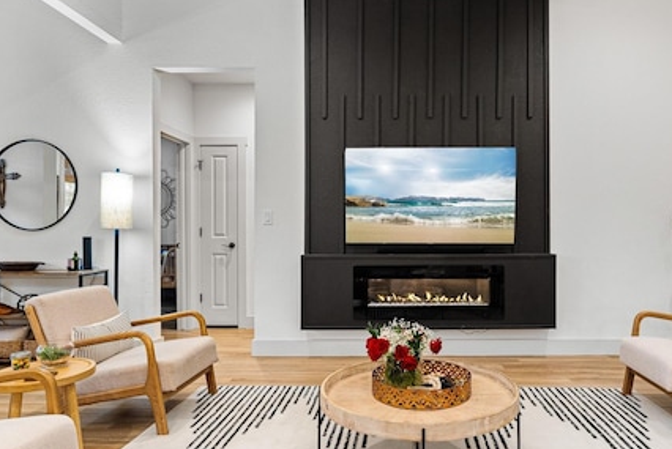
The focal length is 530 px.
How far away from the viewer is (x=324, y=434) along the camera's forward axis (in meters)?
2.87

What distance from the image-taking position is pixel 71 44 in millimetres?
5208

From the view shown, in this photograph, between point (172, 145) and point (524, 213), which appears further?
point (172, 145)

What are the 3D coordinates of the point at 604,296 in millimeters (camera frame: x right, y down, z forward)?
(2492, 671, 4597)

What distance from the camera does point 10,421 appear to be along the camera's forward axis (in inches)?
82.8

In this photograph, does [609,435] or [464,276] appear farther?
[464,276]

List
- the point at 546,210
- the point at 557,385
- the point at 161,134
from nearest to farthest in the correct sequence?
1. the point at 557,385
2. the point at 546,210
3. the point at 161,134

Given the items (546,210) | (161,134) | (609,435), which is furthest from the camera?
(161,134)

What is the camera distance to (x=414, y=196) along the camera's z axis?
471cm

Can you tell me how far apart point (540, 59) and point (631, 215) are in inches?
65.6

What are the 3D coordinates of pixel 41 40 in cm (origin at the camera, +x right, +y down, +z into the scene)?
(-263, -166, 523)

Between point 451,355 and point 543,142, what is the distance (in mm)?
2115

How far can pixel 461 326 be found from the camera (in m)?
4.57

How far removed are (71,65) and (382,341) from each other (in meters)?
4.29

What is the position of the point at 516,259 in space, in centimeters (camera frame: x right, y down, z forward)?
(161, 31, 453)

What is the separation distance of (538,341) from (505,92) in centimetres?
229

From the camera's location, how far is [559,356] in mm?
4514

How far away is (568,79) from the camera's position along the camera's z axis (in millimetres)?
4694

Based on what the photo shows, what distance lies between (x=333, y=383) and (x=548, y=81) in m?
3.55

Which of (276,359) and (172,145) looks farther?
(172,145)

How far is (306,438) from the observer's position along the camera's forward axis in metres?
2.83

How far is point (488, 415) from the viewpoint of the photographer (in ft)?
6.72

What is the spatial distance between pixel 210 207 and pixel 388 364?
472cm
